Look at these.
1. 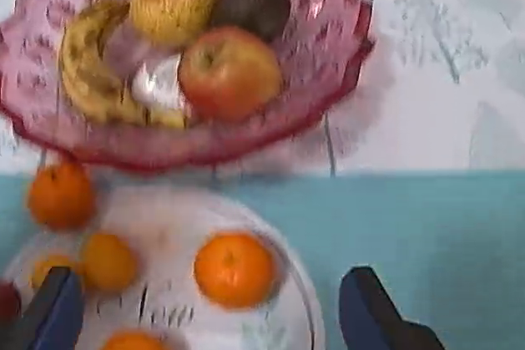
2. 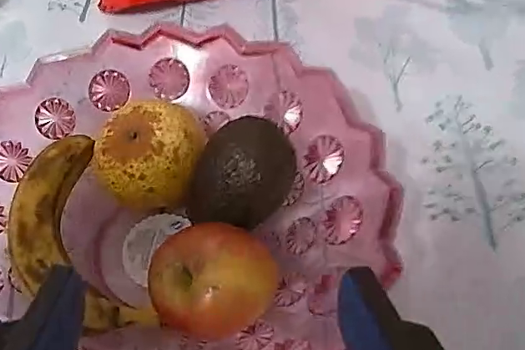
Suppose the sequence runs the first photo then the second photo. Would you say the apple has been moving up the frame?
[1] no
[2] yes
[1]
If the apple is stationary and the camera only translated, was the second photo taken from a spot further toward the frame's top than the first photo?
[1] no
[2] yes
[2]
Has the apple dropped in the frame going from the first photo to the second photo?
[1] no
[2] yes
[2]
